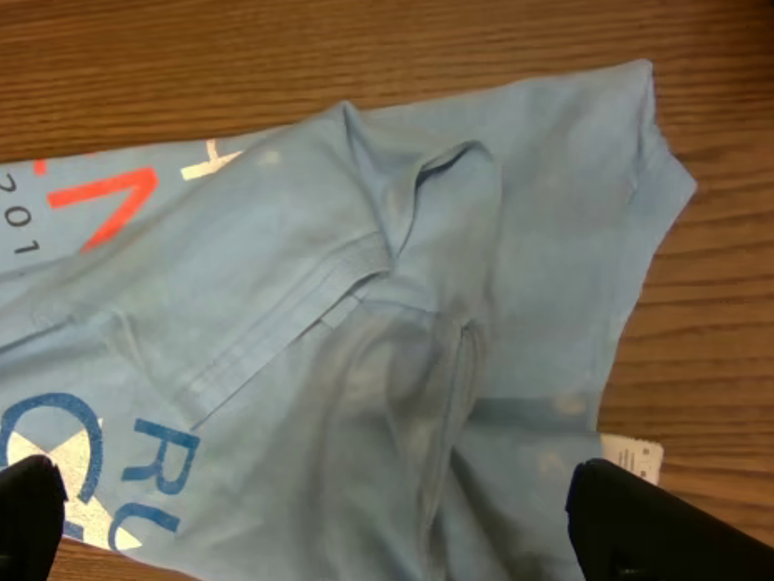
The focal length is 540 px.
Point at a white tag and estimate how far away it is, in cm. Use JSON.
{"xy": [636, 455], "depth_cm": 20.5}
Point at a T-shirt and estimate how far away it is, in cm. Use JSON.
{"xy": [283, 318], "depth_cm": 23.5}
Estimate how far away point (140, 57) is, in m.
0.255
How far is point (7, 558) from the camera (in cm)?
8.0
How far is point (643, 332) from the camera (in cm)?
20.6
